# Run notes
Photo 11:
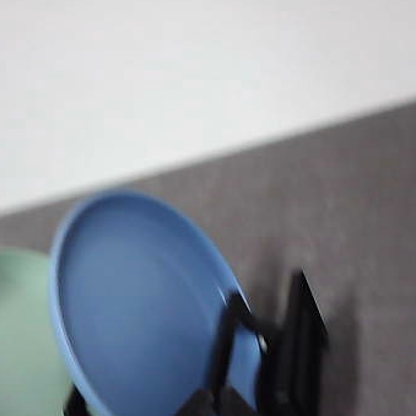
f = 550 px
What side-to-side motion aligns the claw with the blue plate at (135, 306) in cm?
5.5 to the left
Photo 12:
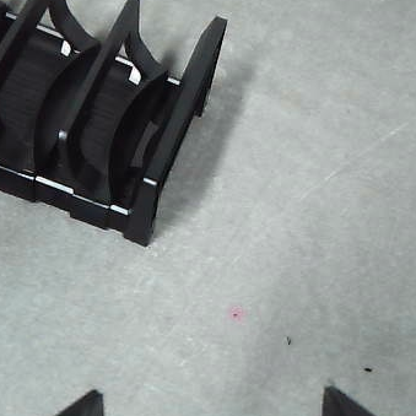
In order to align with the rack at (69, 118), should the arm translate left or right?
left
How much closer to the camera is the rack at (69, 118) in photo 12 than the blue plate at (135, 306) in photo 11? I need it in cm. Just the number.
11.1
